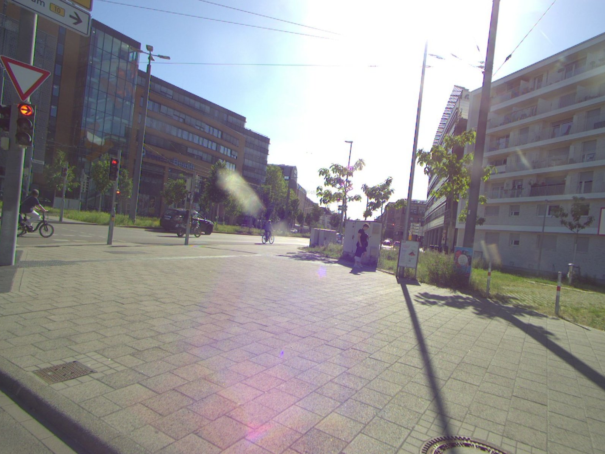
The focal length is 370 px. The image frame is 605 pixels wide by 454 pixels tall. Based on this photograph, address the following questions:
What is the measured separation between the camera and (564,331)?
21.2ft

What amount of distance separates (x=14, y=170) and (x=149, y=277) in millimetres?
60658

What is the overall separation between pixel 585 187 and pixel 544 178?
549 centimetres

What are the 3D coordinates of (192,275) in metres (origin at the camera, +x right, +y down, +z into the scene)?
(-2.53, 1.10, 8.81)

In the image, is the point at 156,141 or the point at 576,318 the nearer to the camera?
the point at 576,318

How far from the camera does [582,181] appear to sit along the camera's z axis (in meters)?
33.1

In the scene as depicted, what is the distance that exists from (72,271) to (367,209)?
26.4 m

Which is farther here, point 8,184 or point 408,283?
point 8,184

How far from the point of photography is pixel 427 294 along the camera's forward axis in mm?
9369

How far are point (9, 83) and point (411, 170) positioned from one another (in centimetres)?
1076

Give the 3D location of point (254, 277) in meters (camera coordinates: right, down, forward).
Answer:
(-1.20, 1.21, 9.44)

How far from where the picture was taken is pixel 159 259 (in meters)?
11.3

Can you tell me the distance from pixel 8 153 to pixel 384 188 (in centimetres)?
5140

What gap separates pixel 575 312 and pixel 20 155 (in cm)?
6483

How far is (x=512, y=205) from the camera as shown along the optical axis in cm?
4031

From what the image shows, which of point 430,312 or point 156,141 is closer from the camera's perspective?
point 430,312

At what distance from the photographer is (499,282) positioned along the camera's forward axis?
15.1 m

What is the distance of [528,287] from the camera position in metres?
14.5

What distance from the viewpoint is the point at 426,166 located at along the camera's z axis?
15.3 metres

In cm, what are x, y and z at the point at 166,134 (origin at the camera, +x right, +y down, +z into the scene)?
(-2746, -1800, 7779)

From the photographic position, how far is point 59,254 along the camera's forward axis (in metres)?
10.6

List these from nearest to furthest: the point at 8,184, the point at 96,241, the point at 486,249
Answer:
the point at 96,241, the point at 486,249, the point at 8,184

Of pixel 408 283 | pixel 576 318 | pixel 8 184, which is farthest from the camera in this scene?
pixel 8 184
